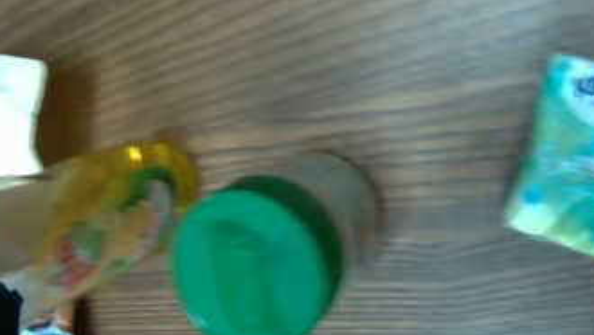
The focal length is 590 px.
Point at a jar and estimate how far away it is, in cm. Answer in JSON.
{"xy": [272, 238], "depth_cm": 21.4}
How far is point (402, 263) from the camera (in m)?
0.286
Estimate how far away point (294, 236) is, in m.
0.211
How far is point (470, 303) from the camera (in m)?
0.276
